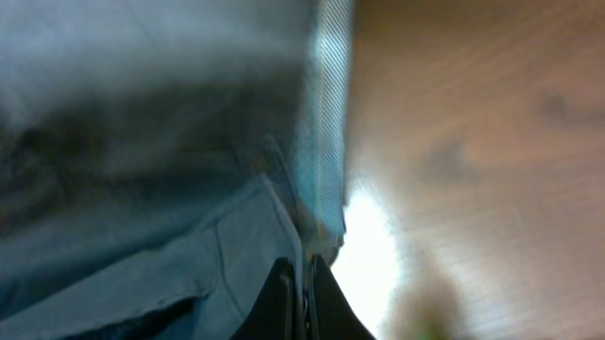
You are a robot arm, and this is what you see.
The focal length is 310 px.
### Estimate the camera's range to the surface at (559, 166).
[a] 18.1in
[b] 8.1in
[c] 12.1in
[b] 8.1in

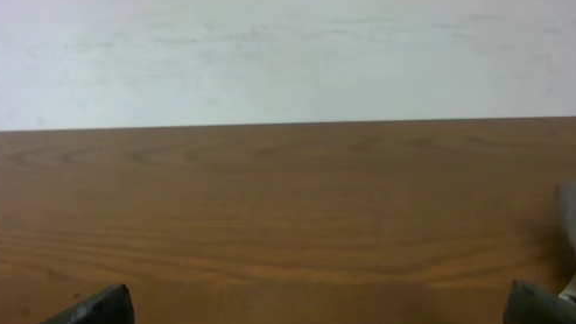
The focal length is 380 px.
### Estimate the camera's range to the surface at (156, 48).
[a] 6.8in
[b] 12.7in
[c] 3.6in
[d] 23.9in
[d] 23.9in

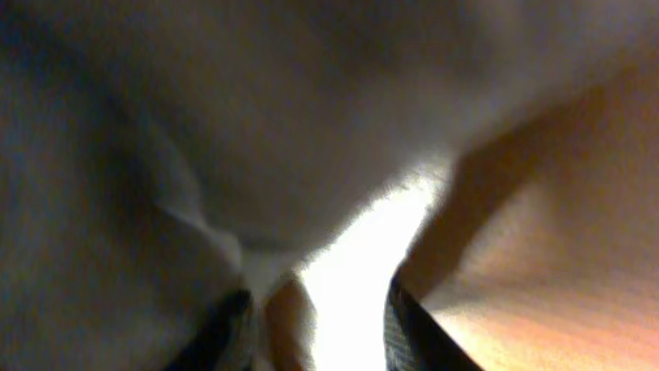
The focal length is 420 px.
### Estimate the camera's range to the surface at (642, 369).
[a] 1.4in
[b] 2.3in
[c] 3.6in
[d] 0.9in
[c] 3.6in

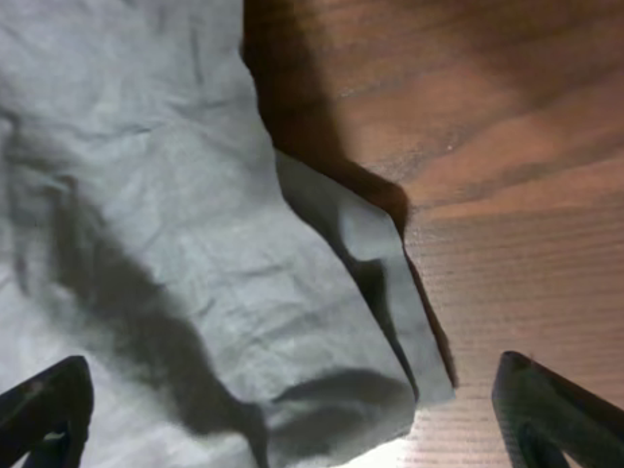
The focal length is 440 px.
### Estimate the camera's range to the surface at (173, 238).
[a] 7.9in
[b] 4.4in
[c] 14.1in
[a] 7.9in

